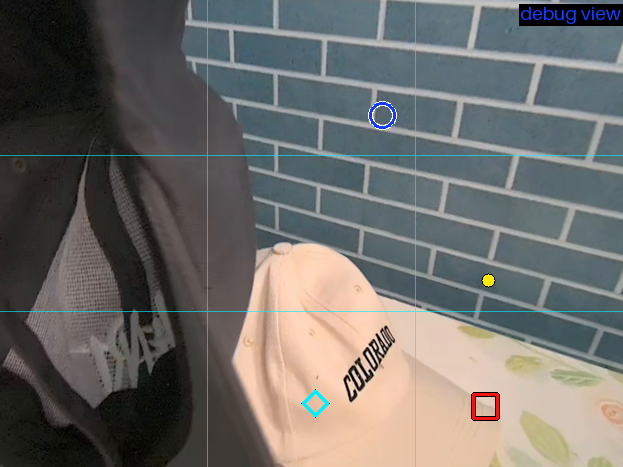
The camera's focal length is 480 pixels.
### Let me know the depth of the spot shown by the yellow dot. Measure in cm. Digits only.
56.6

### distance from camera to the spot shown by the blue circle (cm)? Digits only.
54.2

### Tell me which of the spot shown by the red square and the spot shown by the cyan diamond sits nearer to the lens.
spot shown by the cyan diamond

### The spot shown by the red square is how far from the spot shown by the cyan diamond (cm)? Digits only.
15.8

